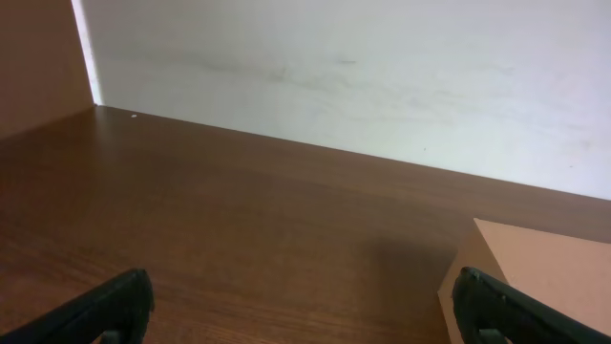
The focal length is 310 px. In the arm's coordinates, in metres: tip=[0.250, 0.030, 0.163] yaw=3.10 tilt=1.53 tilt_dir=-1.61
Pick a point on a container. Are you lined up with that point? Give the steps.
Container: pixel (535, 278)
Spot straight below the gripper: below the picture
Offset right in the picture ≈ 0.183 m
Offset up in the picture ≈ 0.098 m
Picture right, in the arm's axes = (cos(yaw), sin(yaw)) = (cos(3.10), sin(3.10)) = (-0.999, 0.042)
Picture up, in the arm's axes = (-sin(yaw), cos(yaw)) = (-0.042, -0.999)
Move = offset right × picture right + offset up × picture up = 0.183 × (-0.999, 0.042) + 0.098 × (-0.042, -0.999) = (-0.187, -0.090) m
Target = tip + move = (0.250, 0.030) + (-0.187, -0.090) = (0.063, -0.060) m
Length of the move = √((-0.187)² + (-0.090)²) = 0.208 m
Lined up (within 0.02 m)? 0.208 ≥ 0.02, so no
